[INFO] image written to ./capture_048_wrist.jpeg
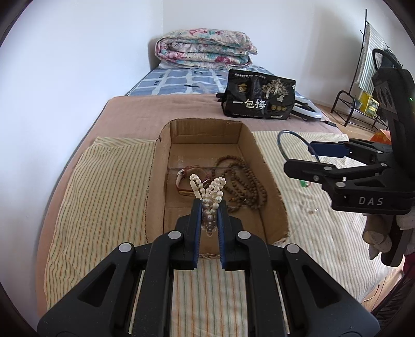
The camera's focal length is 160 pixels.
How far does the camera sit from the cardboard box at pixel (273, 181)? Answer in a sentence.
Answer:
The estimated depth of the cardboard box at pixel (273, 181) from the camera is 0.224m.
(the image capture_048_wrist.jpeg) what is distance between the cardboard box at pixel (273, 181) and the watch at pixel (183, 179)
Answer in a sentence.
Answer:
The vector from the cardboard box at pixel (273, 181) to the watch at pixel (183, 179) has a length of 0.154m.
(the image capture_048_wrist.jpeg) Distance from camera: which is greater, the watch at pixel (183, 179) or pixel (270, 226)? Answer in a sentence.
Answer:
Measured from the camera, the farther of the watch at pixel (183, 179) and pixel (270, 226) is the watch at pixel (183, 179).
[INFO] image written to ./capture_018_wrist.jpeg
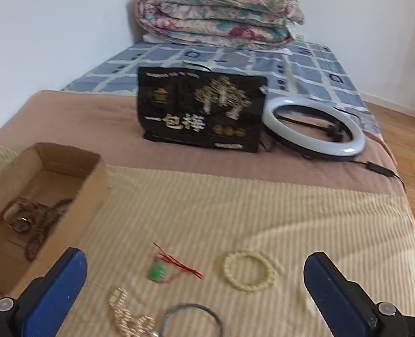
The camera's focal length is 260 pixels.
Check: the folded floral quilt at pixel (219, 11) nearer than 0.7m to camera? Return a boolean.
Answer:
False
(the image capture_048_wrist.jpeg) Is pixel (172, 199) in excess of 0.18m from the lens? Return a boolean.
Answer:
True
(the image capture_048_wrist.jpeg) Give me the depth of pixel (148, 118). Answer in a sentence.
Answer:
The camera is separated from pixel (148, 118) by 0.438m.
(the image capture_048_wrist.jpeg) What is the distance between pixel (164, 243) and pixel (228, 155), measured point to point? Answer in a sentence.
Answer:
Taking depth into account, pixel (164, 243) and pixel (228, 155) are 0.287m apart.
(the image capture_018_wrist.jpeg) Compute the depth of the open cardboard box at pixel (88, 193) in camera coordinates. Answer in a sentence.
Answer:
Seen from the camera, the open cardboard box at pixel (88, 193) lies at a depth of 0.338m.
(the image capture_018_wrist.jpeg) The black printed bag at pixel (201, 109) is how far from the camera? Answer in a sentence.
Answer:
The black printed bag at pixel (201, 109) sits 0.465m from the camera.
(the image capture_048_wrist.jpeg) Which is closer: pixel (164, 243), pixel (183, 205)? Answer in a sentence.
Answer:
Between pixel (164, 243) and pixel (183, 205), the one that comes first in depth is pixel (164, 243).
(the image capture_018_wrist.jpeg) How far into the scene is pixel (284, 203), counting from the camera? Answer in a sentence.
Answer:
By my estimate, pixel (284, 203) is 0.394m from the camera.
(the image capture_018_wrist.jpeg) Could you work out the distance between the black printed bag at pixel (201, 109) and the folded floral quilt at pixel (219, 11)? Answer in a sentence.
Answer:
Measured in 3D, the distance from the black printed bag at pixel (201, 109) to the folded floral quilt at pixel (219, 11) is 0.795m.
